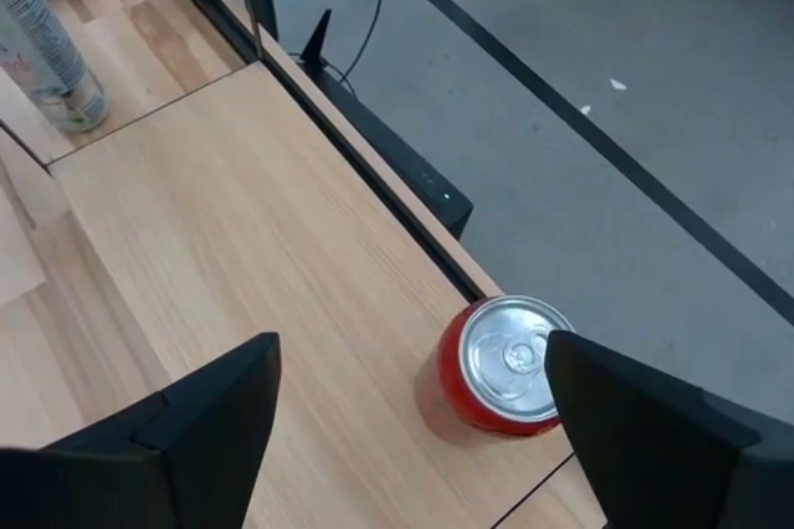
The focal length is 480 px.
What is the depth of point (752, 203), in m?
1.423
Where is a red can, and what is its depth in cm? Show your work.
Location: (493, 340)
Edges: (491, 430), (511, 296)
Size in the image = √((511 − 491)² + (430 − 296)²) = 135 px
Physical size ≈ 5.9 cm
Distance from the camera = focal length × physical size / size in the image = 480 × 5.9 / 135 = 21.0 cm
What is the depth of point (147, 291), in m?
0.340
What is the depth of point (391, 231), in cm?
36.4
